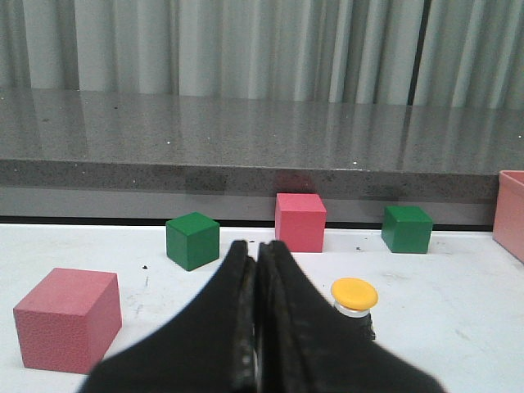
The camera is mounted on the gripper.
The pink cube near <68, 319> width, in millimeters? around 89 mm
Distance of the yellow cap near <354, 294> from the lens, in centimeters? around 32.6 cm
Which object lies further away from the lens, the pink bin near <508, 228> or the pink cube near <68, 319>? the pink bin
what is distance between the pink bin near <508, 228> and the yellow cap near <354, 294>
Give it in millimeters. around 345 mm
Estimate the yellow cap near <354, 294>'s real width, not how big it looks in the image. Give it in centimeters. around 3.7 cm
